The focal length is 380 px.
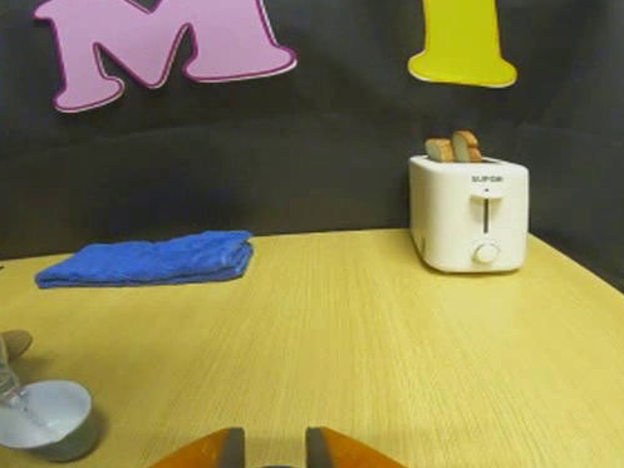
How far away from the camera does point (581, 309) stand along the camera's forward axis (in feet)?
1.101

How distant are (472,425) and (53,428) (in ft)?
0.958

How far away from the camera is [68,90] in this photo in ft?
1.489

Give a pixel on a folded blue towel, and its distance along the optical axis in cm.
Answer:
(151, 259), 52.5 cm

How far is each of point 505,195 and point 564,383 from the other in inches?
9.91

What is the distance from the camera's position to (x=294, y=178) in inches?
22.92

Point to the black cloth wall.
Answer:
(271,152)

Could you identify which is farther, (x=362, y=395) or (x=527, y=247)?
(x=527, y=247)

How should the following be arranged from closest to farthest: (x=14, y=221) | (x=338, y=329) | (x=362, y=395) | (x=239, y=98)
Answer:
(x=362, y=395), (x=338, y=329), (x=239, y=98), (x=14, y=221)

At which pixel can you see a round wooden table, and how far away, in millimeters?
(446,354), 282 millimeters

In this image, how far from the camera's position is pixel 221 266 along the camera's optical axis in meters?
0.474

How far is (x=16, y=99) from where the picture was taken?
442 millimetres

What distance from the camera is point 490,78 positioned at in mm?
489

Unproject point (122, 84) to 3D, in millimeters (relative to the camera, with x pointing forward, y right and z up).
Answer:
(467, -264, 272)

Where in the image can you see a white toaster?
(468, 211)

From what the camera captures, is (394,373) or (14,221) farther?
(14,221)

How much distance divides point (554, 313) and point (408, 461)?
0.869 ft

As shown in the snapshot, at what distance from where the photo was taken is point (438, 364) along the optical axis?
26.9 cm

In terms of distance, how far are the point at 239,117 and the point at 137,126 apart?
6.13 inches

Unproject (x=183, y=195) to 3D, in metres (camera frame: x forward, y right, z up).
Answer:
(0.584, -0.200, 0.077)

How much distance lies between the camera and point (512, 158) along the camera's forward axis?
1.843 ft
